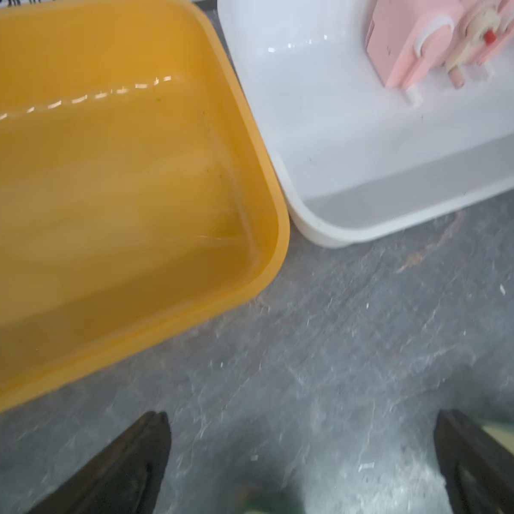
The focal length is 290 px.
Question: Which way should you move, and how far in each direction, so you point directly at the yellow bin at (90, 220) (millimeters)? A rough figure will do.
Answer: 180mm left; 5mm up

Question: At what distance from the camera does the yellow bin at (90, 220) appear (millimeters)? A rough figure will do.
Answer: 247mm

